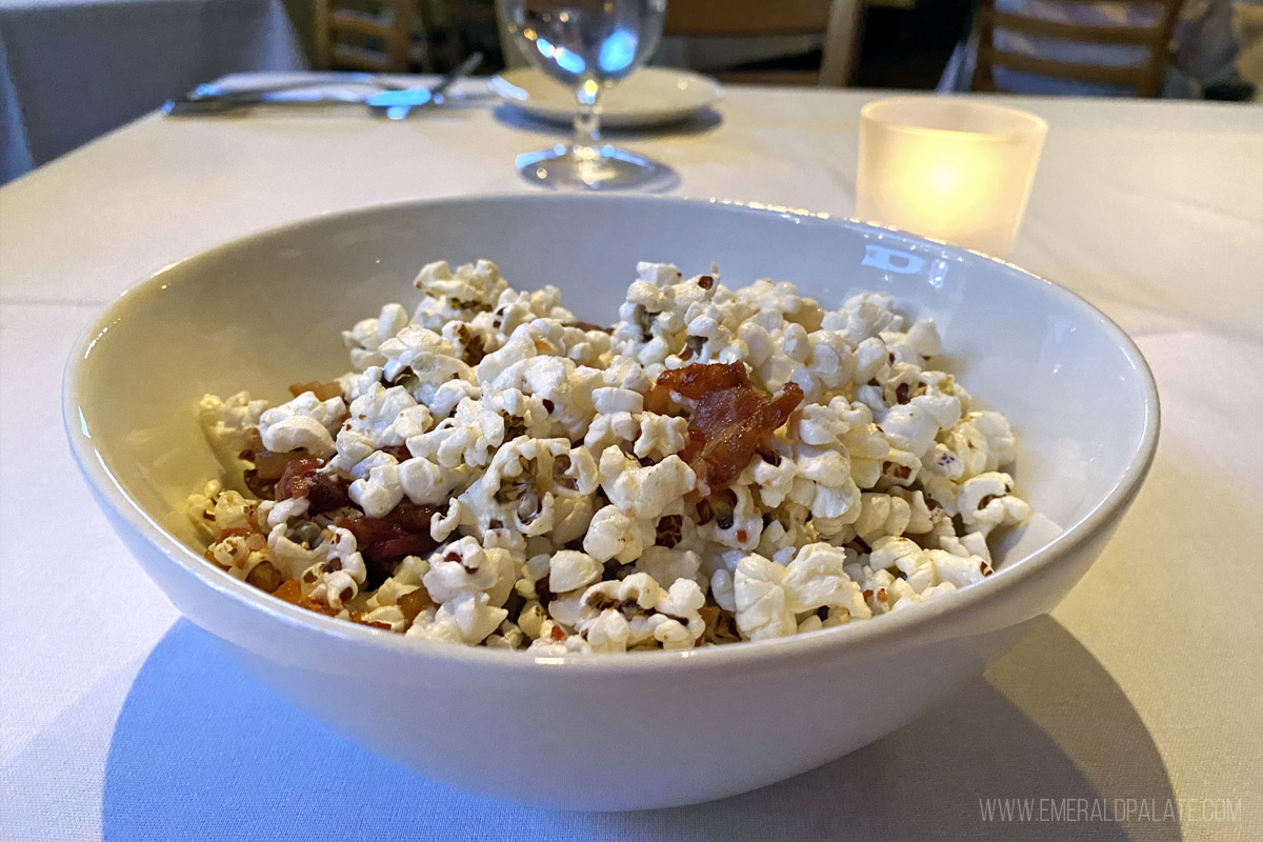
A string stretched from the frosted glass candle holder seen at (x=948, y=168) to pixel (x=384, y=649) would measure 11.7in.
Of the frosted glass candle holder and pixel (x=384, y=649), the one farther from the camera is the frosted glass candle holder.
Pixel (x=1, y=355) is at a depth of 15.3in.
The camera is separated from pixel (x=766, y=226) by 14.3in.
